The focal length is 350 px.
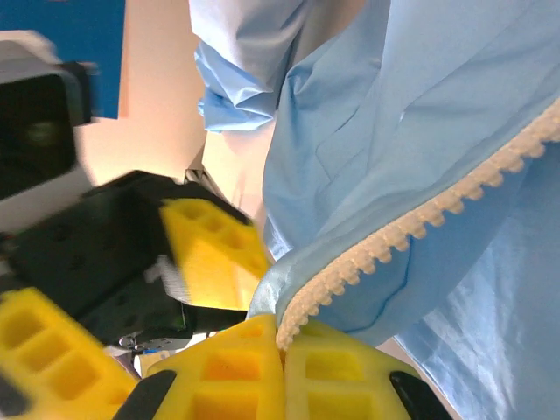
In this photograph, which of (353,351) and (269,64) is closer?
(353,351)

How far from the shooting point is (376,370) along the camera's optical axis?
64mm

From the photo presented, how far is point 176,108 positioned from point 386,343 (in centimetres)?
49.8

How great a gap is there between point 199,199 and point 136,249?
40 mm

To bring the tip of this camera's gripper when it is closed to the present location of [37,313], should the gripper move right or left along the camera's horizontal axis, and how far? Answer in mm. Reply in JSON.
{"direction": "left", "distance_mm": 73}

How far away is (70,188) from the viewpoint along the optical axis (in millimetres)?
138

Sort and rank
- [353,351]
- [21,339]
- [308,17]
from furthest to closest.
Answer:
[308,17] → [21,339] → [353,351]

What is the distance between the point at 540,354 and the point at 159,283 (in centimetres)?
17.4

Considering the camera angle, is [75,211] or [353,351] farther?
[75,211]

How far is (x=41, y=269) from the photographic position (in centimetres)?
12.9

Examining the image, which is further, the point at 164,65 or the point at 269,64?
the point at 164,65

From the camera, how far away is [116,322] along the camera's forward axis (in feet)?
0.525

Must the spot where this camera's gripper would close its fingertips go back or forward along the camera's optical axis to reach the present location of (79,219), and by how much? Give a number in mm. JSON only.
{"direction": "forward", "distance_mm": 43}

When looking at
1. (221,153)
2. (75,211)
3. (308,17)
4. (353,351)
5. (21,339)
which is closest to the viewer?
(353,351)

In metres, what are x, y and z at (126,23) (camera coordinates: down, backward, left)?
(-0.269, -0.490, 0.219)

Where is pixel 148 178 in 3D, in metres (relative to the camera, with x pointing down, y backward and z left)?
(-0.015, -0.164, 0.062)

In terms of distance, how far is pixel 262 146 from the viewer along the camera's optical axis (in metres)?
0.391

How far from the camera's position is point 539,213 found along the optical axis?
149 mm

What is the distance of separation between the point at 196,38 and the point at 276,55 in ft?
1.039

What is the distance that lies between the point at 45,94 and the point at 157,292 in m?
0.106

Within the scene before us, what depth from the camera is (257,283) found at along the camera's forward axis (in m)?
0.129

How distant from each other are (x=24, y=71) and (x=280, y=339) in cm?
10.7

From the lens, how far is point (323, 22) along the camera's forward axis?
0.287m

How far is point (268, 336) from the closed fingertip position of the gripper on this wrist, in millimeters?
17

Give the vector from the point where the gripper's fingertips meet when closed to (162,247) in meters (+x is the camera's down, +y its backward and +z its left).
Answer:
(-0.016, -0.069, 0.056)

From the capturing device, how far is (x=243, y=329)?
8.1 centimetres

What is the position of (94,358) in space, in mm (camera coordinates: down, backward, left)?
(42, -96, 52)
